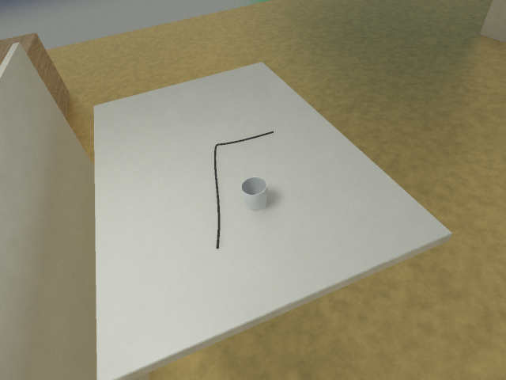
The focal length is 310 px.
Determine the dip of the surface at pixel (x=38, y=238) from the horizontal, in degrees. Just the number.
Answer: 90
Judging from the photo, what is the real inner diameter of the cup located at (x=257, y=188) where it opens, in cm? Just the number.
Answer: 5.8
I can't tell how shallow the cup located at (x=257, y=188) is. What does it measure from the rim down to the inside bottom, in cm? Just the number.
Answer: 5.5
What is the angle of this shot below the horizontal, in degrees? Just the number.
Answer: 44
